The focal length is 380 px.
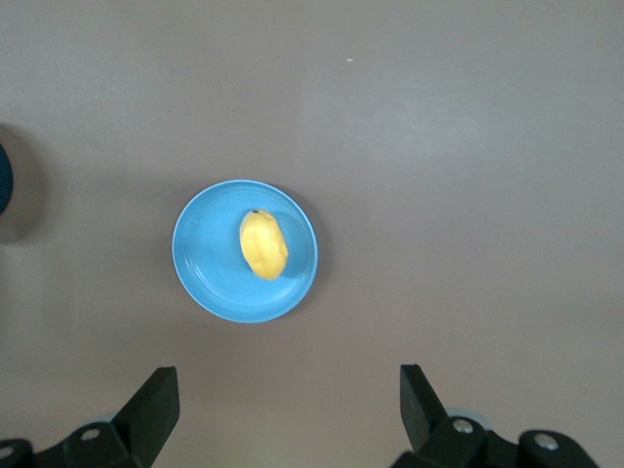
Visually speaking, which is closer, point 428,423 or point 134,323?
point 428,423

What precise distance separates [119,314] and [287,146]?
0.354m

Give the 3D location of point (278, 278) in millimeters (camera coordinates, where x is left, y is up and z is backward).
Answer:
(50, -59, -523)

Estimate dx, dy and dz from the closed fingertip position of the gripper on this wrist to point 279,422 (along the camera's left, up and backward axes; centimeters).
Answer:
(4.3, -22.8, -41.4)

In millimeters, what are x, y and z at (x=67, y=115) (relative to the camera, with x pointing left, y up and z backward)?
(336, 164, -509)

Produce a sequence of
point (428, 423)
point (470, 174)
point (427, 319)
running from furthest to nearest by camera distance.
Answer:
point (427, 319) > point (470, 174) > point (428, 423)

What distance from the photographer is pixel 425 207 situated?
19.64 inches

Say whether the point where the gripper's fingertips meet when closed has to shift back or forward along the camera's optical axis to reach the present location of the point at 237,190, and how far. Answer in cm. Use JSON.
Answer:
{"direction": "forward", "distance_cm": 33.7}

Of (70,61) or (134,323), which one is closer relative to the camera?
(70,61)

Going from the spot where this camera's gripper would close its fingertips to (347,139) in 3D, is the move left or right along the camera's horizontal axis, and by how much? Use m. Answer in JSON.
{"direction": "right", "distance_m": 0.054}

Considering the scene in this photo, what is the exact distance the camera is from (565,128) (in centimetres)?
46.7

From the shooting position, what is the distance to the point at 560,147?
18.59 inches

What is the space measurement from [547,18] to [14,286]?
815 millimetres

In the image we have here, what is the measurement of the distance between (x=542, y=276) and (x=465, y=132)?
222 mm

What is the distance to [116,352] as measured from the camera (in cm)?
57.5

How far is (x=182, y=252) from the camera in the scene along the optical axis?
0.520 m

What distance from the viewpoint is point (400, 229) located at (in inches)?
19.97

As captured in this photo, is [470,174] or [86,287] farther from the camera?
[86,287]

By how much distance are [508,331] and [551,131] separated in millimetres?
273

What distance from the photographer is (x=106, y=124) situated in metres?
0.508

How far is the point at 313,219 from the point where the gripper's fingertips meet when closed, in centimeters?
35.9

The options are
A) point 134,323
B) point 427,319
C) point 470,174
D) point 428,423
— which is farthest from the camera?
point 134,323

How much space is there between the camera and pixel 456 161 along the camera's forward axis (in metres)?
0.485

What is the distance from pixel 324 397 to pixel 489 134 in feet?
1.425

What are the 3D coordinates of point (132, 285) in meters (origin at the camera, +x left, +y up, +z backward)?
(0.268, -0.073, -0.552)

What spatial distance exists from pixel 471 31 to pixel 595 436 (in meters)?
0.589

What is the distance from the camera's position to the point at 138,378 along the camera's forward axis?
58.1cm
